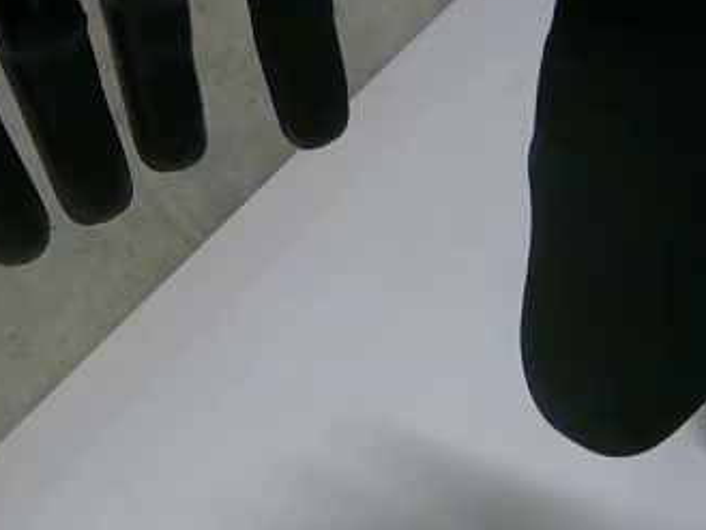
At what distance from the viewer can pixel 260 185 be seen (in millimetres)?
698

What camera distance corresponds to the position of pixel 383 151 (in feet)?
1.84

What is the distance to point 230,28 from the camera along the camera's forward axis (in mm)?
680

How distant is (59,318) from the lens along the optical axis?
0.62m

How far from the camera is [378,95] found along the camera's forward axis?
0.69m

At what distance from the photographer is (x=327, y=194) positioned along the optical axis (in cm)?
56.7

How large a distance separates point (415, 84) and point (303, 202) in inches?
5.25

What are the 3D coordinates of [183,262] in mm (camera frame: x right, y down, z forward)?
(-136, -1, 667)

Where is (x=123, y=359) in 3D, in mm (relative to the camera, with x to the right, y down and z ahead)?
(-158, 65, 565)

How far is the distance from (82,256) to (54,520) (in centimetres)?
25.1

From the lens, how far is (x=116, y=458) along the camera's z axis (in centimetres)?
43.9

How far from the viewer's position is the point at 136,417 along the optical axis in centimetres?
46.9

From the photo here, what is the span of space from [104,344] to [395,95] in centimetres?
29.0

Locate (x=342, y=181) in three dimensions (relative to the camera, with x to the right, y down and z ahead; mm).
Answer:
(-8, -55, 568)

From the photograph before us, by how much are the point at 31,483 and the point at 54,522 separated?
77 millimetres

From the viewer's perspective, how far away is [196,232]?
2.203 ft
